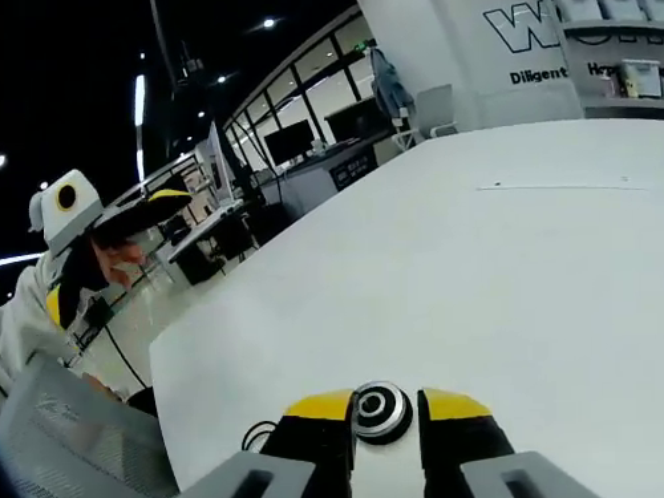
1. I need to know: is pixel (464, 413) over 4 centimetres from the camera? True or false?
True.
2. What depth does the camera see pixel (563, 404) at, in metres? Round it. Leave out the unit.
0.10
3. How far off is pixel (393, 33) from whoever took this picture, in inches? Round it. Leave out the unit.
77
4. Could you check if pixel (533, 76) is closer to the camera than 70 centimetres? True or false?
False.
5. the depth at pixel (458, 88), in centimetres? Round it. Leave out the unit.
191
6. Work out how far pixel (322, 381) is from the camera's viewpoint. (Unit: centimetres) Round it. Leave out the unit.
22
